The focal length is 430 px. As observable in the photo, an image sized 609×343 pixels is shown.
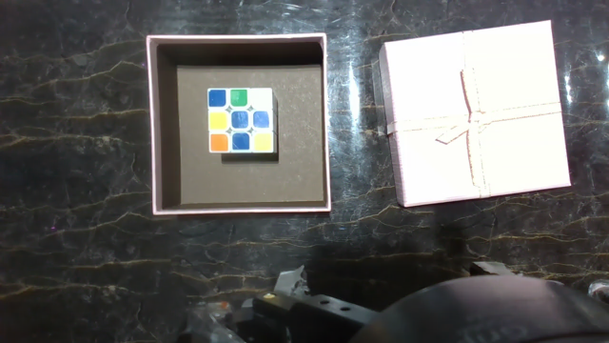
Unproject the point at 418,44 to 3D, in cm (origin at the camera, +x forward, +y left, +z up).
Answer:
(38.9, -9.7, 11.7)

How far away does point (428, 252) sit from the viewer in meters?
0.42

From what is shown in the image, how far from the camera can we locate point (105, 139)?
0.42 m

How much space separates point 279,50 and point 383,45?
96mm

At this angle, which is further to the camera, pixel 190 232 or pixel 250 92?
pixel 190 232

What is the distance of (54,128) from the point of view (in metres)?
0.42

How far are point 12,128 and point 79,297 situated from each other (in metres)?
0.18

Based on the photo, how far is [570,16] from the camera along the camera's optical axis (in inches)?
16.50

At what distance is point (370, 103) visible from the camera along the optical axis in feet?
1.39

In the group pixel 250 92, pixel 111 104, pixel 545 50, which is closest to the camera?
pixel 250 92

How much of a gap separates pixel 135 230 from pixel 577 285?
0.44m

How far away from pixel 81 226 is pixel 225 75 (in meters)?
0.20

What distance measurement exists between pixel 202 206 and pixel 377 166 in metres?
0.17

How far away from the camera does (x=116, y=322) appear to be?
1.403ft

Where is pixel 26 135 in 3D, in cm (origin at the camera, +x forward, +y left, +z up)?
(42.5, 28.0, 3.8)

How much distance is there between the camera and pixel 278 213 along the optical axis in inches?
16.76

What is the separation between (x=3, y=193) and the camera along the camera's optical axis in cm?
42.6

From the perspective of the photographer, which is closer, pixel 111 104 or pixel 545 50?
pixel 545 50

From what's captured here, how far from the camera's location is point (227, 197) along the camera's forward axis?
423 mm

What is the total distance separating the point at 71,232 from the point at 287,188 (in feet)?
0.71

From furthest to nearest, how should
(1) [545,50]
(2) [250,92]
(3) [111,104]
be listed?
(3) [111,104] > (1) [545,50] > (2) [250,92]

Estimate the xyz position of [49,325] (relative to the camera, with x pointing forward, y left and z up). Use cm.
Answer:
(42.8, 25.9, -14.9)
